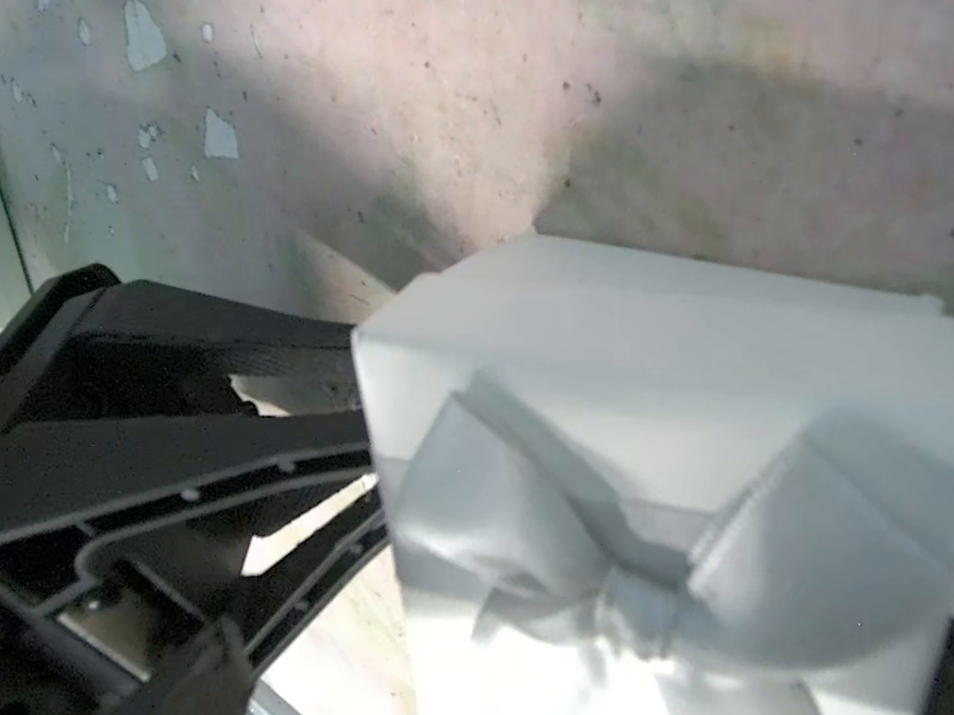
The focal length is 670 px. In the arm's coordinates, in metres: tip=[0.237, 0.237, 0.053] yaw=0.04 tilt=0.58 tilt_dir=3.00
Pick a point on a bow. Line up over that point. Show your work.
Bow: at (624, 579)
Where the gripper would land: (564, 643)
Error right in the image ≈ 0.010 m
Error up in the image ≈ 0.017 m
Image right, in the arm's axes = (cos(yaw), sin(yaw)) = (cos(0.04), sin(0.04)) = (0.999, 0.040)
Image up, in the arm's axes = (-sin(yaw), cos(yaw)) = (-0.040, 0.999)
Move = error right * image right + error up * image up = 0.010 * (0.999, 0.040) + 0.017 * (-0.040, 0.999) = (0.009, 0.017) m
New position = tip + move = (0.237, 0.237) + (0.009, 0.017) = (0.246, 0.254) m
Distance to move = sqrt(0.009^2 + 0.017^2) = 0.019 m
Lined up to begin with (within 0.02 m)? 0.019 < 0.02, so yes
